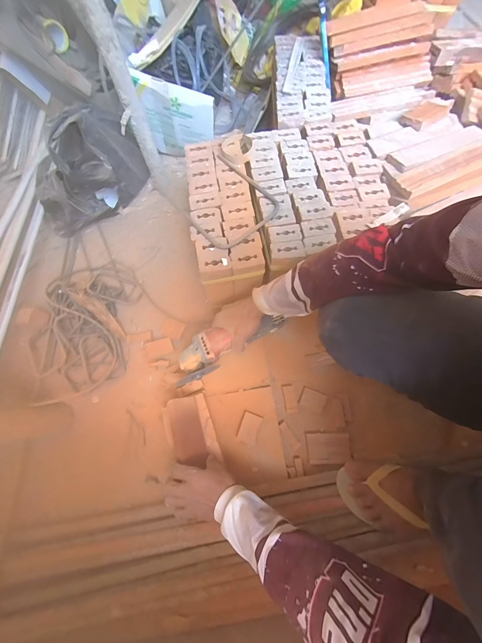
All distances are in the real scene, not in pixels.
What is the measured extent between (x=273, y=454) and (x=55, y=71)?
4.083 ft

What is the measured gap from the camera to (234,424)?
24.00 inches

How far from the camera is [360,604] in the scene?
0.913 feet

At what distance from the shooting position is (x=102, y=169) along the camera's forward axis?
0.67 metres

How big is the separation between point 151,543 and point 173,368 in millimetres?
342

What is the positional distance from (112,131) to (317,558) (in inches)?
40.43

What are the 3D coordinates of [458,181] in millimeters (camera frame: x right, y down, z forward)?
(475, -305, 560)

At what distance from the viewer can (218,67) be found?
82.0cm

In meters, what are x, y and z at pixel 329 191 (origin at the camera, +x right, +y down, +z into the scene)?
(0.190, -0.278, 0.550)

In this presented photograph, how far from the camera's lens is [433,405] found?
1.282 feet

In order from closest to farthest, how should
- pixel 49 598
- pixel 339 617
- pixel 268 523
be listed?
pixel 339 617, pixel 268 523, pixel 49 598

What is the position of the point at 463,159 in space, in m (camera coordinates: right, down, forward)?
(0.495, -0.361, 0.573)

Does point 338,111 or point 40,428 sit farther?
point 338,111

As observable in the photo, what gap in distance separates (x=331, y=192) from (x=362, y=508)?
632 millimetres

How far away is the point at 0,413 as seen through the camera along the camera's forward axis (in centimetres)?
46.1

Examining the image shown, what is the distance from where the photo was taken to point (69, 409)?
61.7cm

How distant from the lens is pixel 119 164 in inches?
28.58

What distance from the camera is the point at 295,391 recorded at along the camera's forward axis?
623 mm

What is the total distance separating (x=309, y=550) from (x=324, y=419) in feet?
0.96

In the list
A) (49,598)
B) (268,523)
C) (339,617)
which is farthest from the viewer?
(49,598)

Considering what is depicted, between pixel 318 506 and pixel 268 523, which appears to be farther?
pixel 318 506

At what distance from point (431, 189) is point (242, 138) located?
1.413ft
